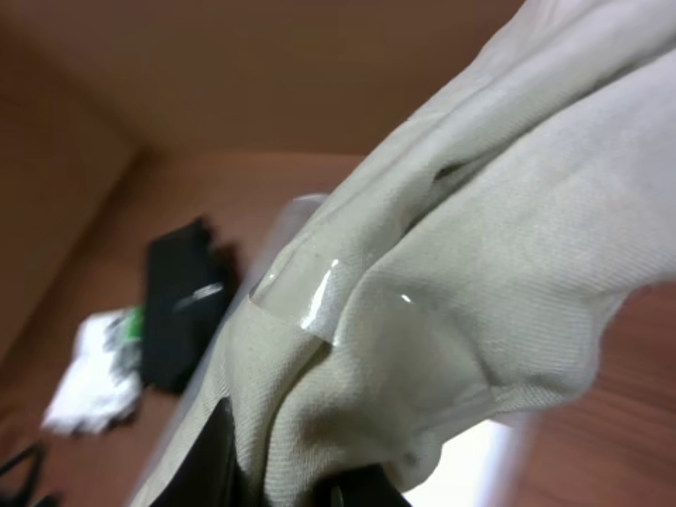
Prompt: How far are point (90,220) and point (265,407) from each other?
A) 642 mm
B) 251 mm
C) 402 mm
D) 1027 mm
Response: D

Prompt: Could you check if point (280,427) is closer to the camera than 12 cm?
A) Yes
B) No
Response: A

